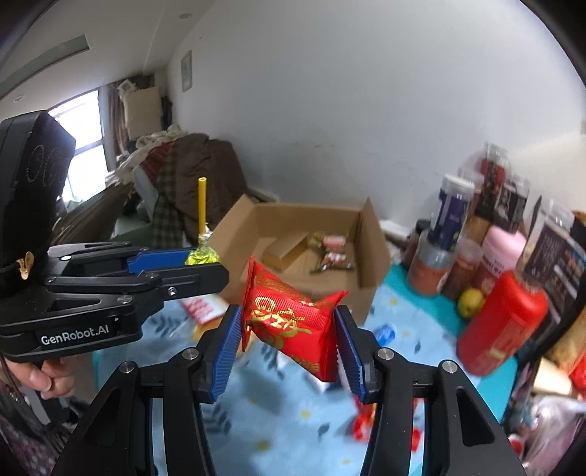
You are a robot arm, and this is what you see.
As for the point at [204, 72] and the point at [320, 419], the farther away is the point at [204, 72].
Comparing how far the point at [185, 219] and the point at [118, 163] are from the camera, the farther is the point at [118, 163].
The z-distance from the camera to the point at [240, 145] is 1137 mm.
The point at [314, 182] is at a depth of 807 mm.
